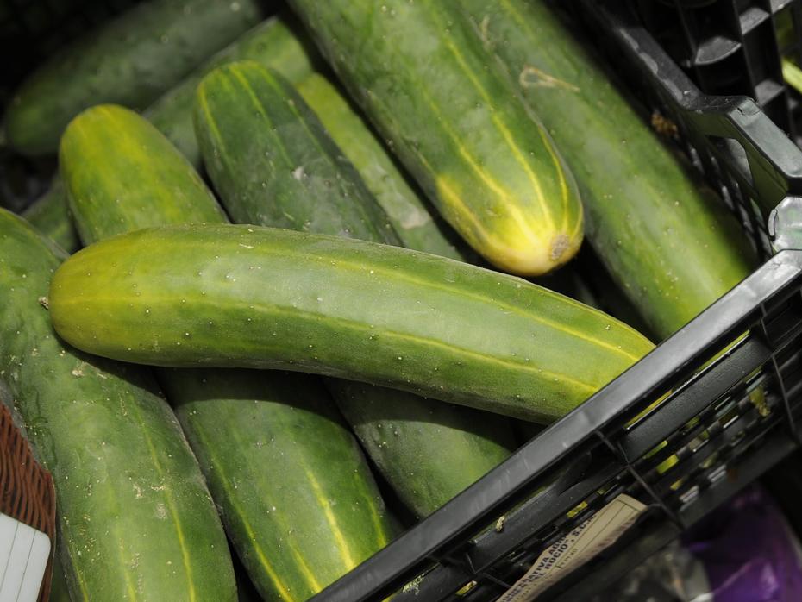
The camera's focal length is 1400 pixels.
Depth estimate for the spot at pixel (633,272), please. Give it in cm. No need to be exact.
56 cm.
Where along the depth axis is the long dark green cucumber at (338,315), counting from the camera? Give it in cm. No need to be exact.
51 cm.
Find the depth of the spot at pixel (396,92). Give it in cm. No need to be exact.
57 cm.
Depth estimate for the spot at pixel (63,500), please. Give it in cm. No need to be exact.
52 cm.
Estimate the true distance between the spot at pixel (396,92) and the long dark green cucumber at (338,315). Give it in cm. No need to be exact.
11 cm.
